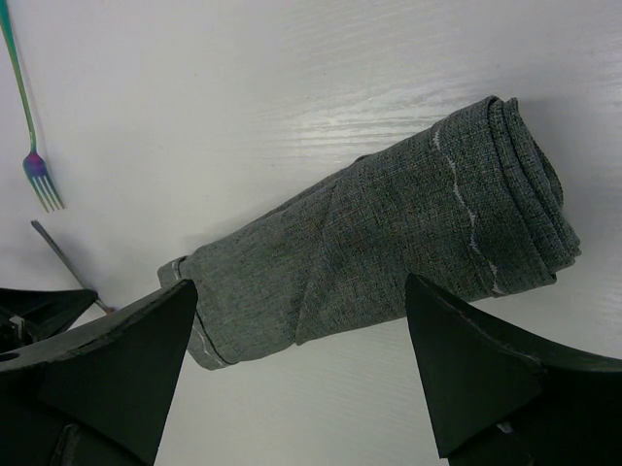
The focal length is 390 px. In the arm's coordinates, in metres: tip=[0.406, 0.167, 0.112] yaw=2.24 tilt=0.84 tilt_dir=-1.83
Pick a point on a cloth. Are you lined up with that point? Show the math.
Cloth: at (454, 206)
Spot straight below the gripper: (362, 252)
Offset right in the image ≈ 0.043 m
Offset up in the image ≈ 0.027 m
Image right, in the arm's axes = (cos(yaw), sin(yaw)) = (cos(2.24), sin(2.24)) = (-0.620, 0.784)
Image up, in the arm's axes = (-sin(yaw), cos(yaw)) = (-0.784, -0.620)
Move = offset right * image right + offset up * image up = 0.043 * (-0.620, 0.784) + 0.027 * (-0.784, -0.620) = (-0.048, 0.017) m
New position = tip + move = (0.406, 0.167) + (-0.048, 0.017) = (0.358, 0.184) m
Length of the move = sqrt((-0.048)^2 + 0.017^2) = 0.051 m
Lined up (within 0.02 m)? 0.051 >= 0.02, so no
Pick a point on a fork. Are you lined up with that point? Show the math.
Fork: at (35, 169)
Spot straight below the gripper: (362, 252)
Offset right in the image ≈ -0.376 m
Offset up in the image ≈ 0.034 m
Image right, in the arm's axes = (cos(yaw), sin(yaw)) = (cos(2.24), sin(2.24)) = (-0.620, 0.784)
Image up, in the arm's axes = (-sin(yaw), cos(yaw)) = (-0.784, -0.620)
Move = offset right * image right + offset up * image up = -0.376 * (-0.620, 0.784) + 0.034 * (-0.784, -0.620) = (0.206, -0.316) m
New position = tip + move = (0.406, 0.167) + (0.206, -0.316) = (0.612, -0.149) m
Length of the move = sqrt(0.206^2 + (-0.316)^2) = 0.377 m
Lined up (within 0.02 m)? 0.377 >= 0.02, so no
